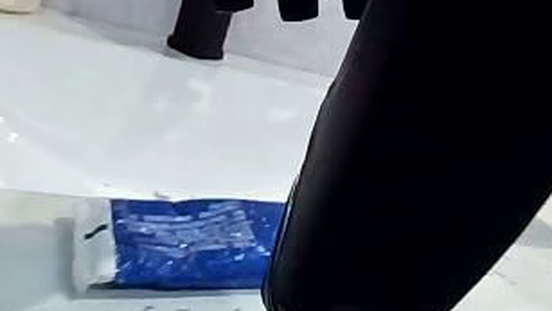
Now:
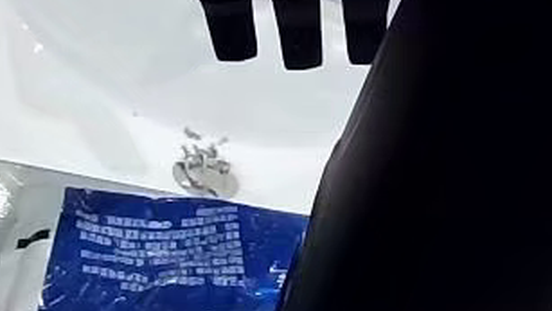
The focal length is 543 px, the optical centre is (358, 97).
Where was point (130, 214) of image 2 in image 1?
[160, 213]
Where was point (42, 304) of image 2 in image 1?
[116, 268]
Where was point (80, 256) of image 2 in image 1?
[132, 240]
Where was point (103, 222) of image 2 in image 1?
[141, 219]
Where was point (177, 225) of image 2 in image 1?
[196, 217]
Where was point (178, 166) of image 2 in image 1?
hidden
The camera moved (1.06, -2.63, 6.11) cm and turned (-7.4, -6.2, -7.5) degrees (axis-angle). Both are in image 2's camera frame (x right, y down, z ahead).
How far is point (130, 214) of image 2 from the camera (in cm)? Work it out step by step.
Match in image 1: (160, 213)
Lens distortion: small
Corrected for the turn = (160, 213) rotated by (7.4, 6.2, 7.5) degrees = (219, 117)
Disparity in y = 117 - 214 = -97 px
Pixels from centre = 117 - 97 = 20 px
Depth = (focal length * move down - pixels from centre * move ahead) / disparity = (543 * (-2.63) - 20 * 6.11) / (-97) = (-1428.09 - 122.2) / (-97) = -1550.29 / (-97) = 16.0 cm
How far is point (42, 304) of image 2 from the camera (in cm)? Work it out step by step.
Match in image 1: (116, 268)
Lens distortion: small
Corrected for the turn = (116, 268) rotated by (7.4, 6.2, 7.5) degrees = (175, 162)
Disparity in y = 162 - 304 = -142 px
Pixels from centre = 162 - 97 = 65 px
Depth = (focal length * move down - pixels from centre * move ahead) / disparity = (543 * (-2.63) - 65 * 6.11) / (-142) = (-1428.09 - 397.15) / (-142) = -1825.24 / (-142) = 12.9 cm
